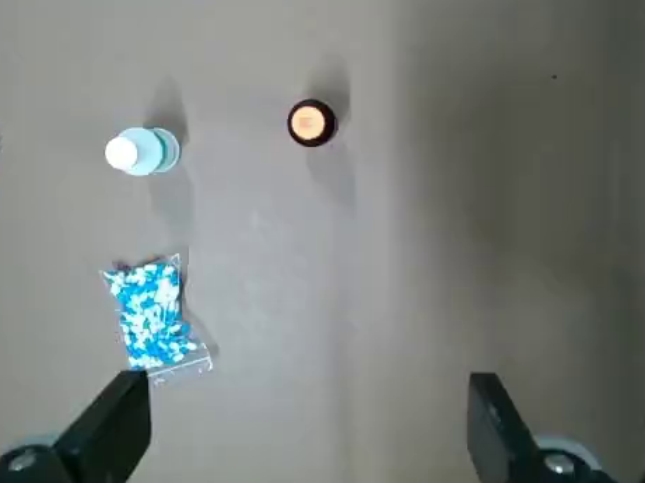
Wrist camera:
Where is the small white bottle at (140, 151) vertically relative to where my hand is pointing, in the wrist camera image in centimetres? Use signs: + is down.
-5.6

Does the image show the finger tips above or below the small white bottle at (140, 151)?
below

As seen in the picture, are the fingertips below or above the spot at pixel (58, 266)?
below

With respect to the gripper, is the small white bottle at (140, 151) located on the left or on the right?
left

